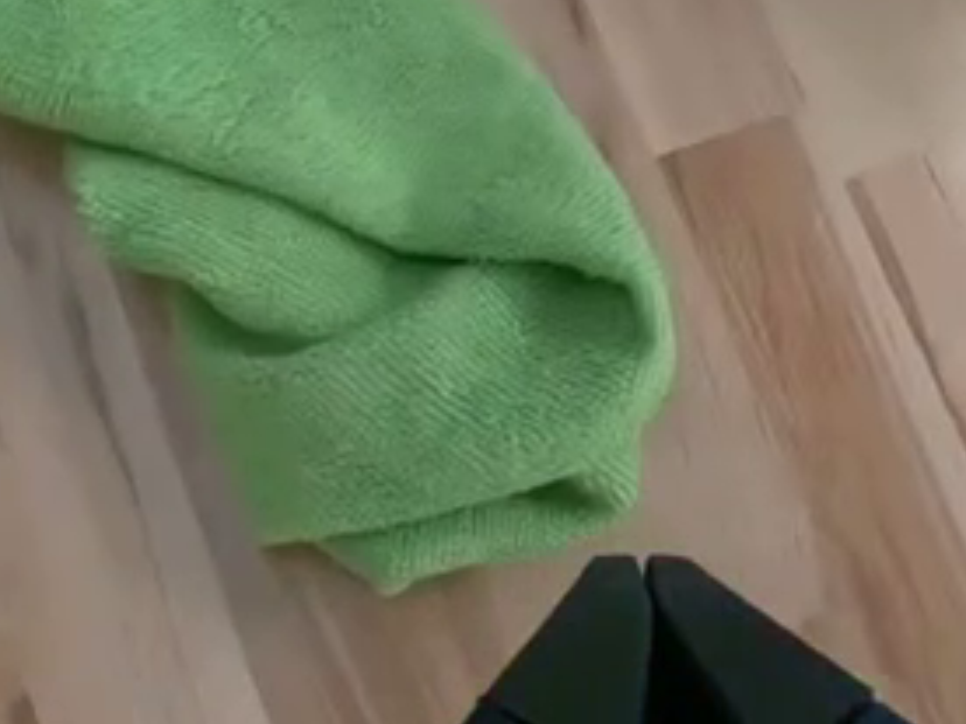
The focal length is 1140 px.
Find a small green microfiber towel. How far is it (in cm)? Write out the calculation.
Position in the image: (334, 166)
Opposite edges: (137, 268), (483, 19)
Apparent size = sqrt((483 - 137)^2 + (268 - 19)^2) = 426 px
True size ≈ 9.6 cm
Depth = focal length * true size / apparent size = 1140 * 9.6 / 426 = 25.7 cm
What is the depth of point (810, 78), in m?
0.29
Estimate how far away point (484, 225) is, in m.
0.23
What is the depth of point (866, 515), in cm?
27.2
